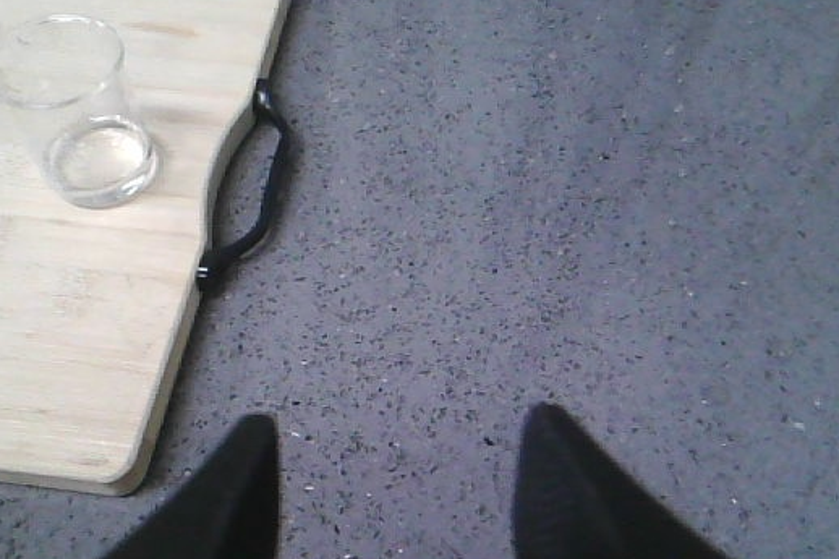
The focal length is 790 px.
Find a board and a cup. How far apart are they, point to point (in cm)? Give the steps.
Board: pixel (39, 311), depth ≈ 29.6 cm
Cup: pixel (42, 88), depth ≈ 30.3 cm
Gap in the image plane ≈ 8.4 cm
Depth gap = 30.3 − 29.6 = 0.7 cm
Straight-line distance = √(gap in the image plane² + depth gap²) = √(8.4² + 0.7²) = 8.4 cm
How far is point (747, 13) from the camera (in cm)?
42.4
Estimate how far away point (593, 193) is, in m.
0.35
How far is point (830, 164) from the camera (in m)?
0.36
